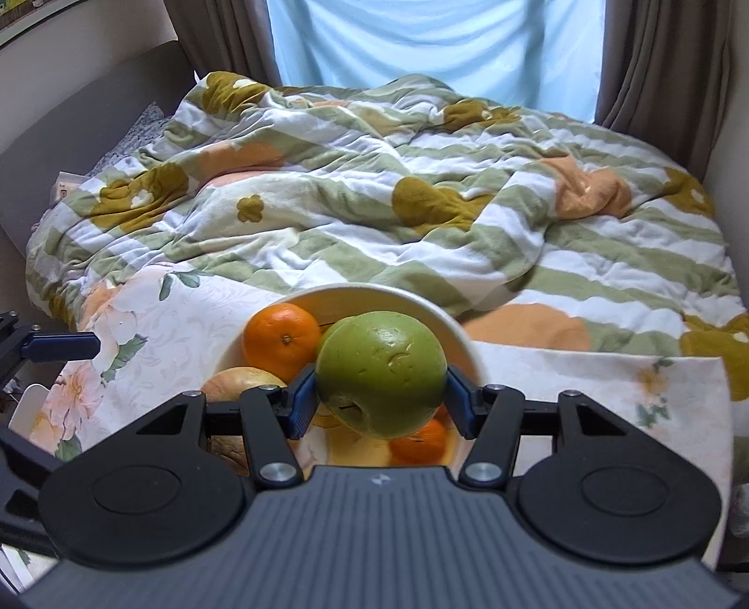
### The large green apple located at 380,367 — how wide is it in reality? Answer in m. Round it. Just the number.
0.05

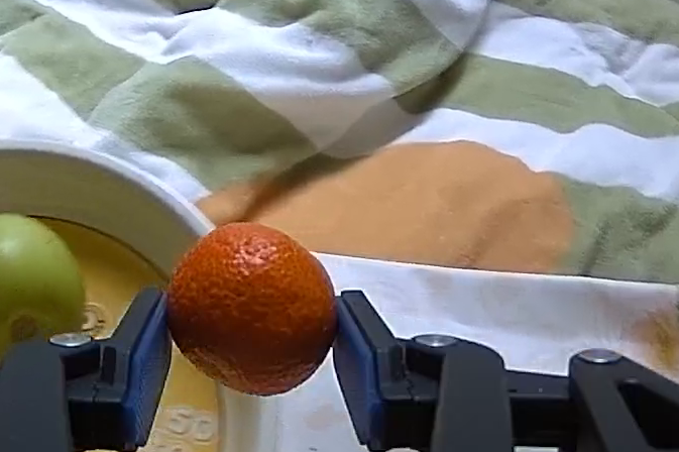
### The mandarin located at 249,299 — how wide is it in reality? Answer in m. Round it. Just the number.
0.03

